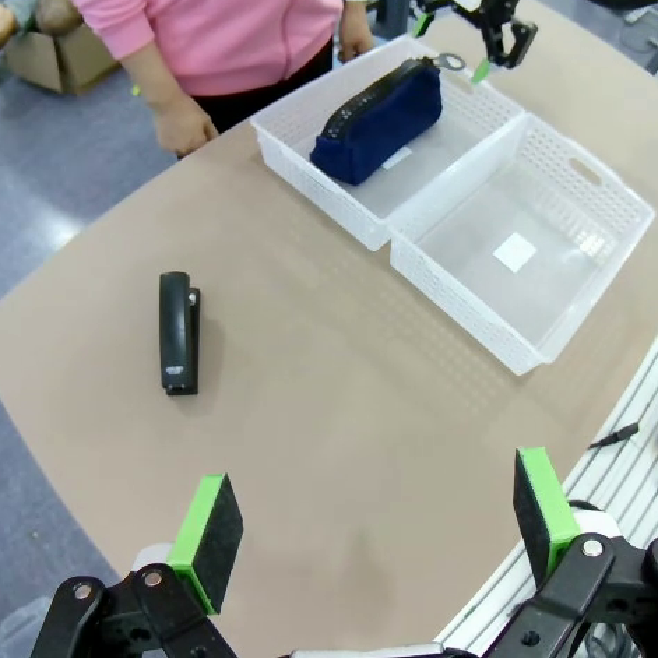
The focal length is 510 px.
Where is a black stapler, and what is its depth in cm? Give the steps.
Position in the image: (180, 301)
Edges: (180, 273), (180, 394)
Apparent size = 394 - 273 = 121 px
Actual size ≈ 11.9 cm
Depth = focal length · actual size / apparent size = 510 · 11.9 / 121 = 50.2 cm
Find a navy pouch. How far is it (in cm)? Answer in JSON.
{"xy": [400, 105], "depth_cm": 59.6}
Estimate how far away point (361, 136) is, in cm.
56.6
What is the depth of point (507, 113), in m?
0.61
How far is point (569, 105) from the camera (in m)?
0.72
